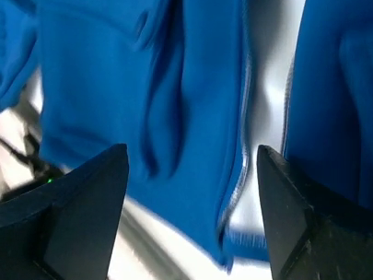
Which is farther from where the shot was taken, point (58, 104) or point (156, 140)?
point (58, 104)

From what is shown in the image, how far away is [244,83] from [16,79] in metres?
0.341

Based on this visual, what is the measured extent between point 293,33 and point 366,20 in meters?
0.048

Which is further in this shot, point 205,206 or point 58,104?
point 58,104

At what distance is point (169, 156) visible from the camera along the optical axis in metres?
0.244

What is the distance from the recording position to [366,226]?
0.224 ft

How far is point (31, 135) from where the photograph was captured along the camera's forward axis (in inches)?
20.40

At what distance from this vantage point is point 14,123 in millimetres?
565

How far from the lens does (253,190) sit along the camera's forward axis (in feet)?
0.676

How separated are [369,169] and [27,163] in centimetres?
50.7

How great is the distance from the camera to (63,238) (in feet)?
0.284

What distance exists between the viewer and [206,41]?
0.173m

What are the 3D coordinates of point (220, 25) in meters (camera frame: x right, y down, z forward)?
(0.016, -0.054, 0.166)

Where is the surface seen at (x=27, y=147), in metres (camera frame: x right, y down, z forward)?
(-0.225, 0.009, 0.528)

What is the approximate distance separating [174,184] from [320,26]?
0.175 m

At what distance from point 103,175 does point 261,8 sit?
0.098 metres

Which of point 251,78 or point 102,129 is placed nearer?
point 251,78

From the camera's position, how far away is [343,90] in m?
0.117

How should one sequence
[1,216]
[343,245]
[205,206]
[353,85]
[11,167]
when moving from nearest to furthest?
[343,245] → [1,216] → [353,85] → [205,206] → [11,167]

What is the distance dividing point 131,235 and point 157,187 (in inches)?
4.68

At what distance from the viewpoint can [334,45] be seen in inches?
4.34

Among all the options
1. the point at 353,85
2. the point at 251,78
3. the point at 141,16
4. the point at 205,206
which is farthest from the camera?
the point at 205,206

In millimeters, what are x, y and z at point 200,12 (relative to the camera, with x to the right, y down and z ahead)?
(6, -60, 164)
